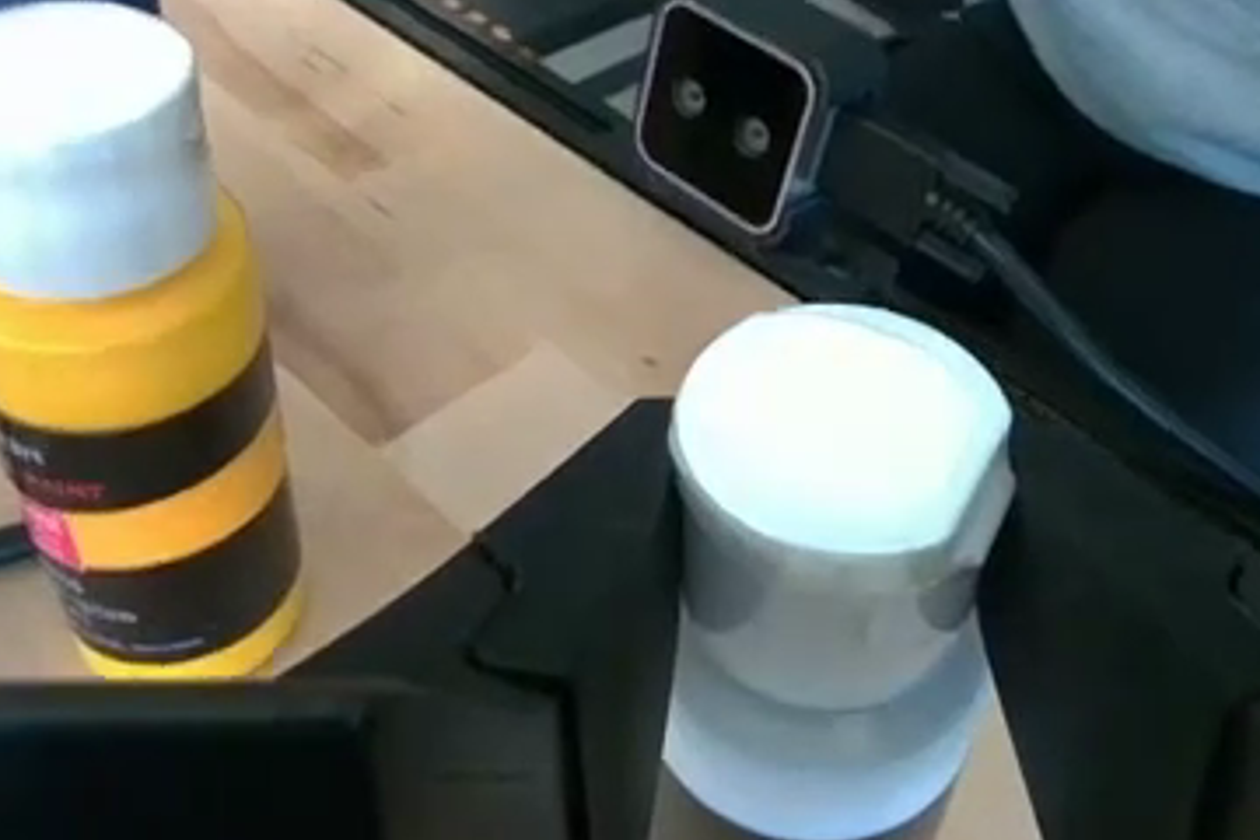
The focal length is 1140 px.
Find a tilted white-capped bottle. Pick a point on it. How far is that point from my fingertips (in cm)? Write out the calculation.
Where the fingertips would meet: at (833, 477), depth ≈ 11.0 cm
Tilted white-capped bottle: at (824, 586), depth ≈ 8.3 cm
Ahead = object depth − fingertip depth = 8.3 − 11.0 = -2.7 cm
Right of the fingertips ≈ -0.3 cm
Down from the fingertips ≈ 0.4 cm
Total distance = √(ahead² + right² + down²) = √((-2.7)² + (-0.3)² + 0.4²) = 2.7 cm
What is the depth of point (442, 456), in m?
0.204
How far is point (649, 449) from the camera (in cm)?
9.4
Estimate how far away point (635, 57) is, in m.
1.879
